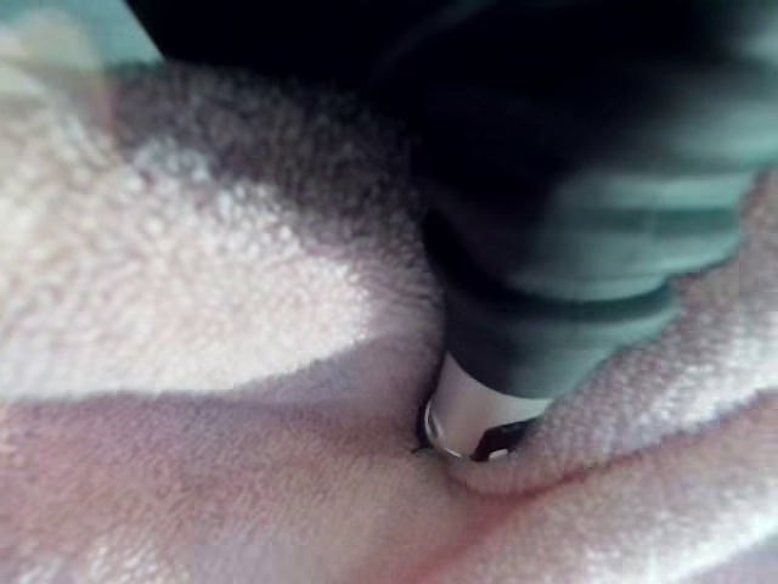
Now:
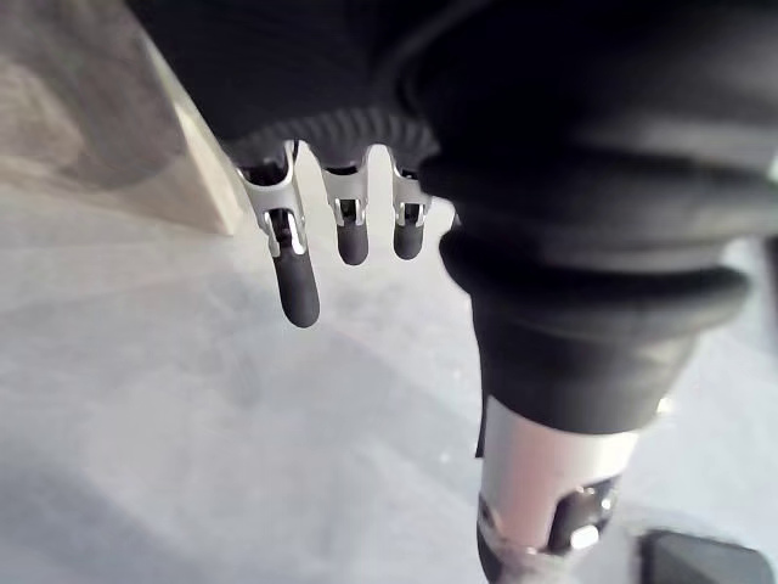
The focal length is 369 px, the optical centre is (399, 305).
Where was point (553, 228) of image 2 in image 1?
on the gripper
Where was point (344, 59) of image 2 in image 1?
moved
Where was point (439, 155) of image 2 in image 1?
on the gripper
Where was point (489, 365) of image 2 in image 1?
on the gripper
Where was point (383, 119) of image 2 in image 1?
moved
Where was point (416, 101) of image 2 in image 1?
on the gripper
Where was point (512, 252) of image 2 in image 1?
on the gripper
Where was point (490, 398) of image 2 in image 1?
on the gripper
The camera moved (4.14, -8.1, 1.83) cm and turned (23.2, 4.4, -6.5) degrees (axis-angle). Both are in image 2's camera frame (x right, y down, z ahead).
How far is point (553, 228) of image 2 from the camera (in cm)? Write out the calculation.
Match in image 1: it moves with the camera, so can't triangulate
Estimated depth ≈ 5.4 cm
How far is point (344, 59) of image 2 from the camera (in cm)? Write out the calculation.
Match in image 1: it moved, so can't triangulate
Estimated depth ≈ 6.4 cm
